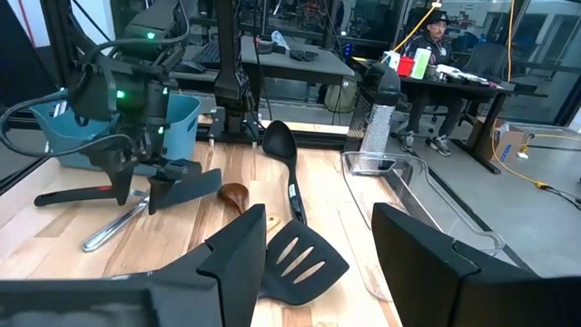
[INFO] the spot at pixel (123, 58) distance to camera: 401 mm
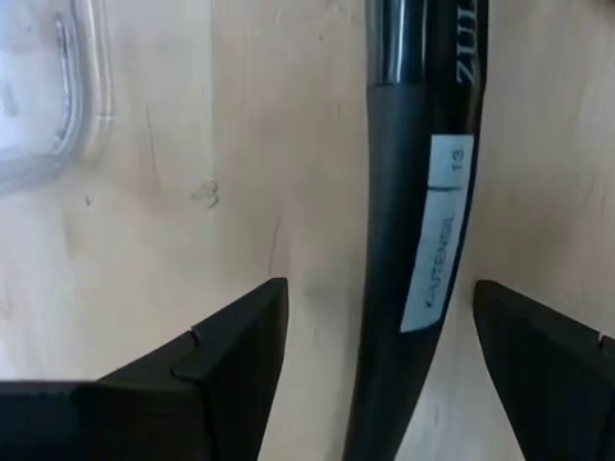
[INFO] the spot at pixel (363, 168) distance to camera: 104 mm
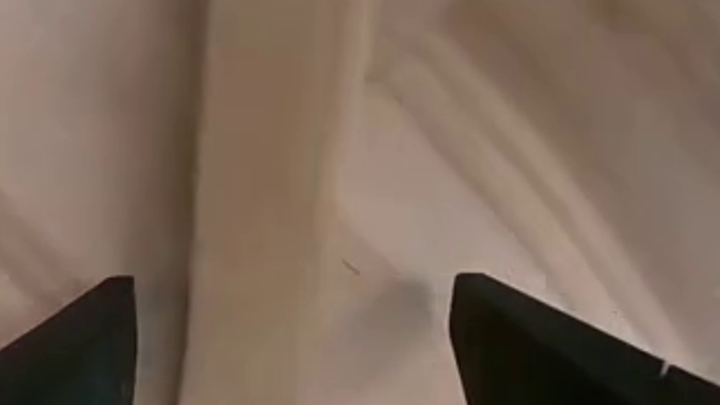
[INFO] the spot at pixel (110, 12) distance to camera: 98 mm
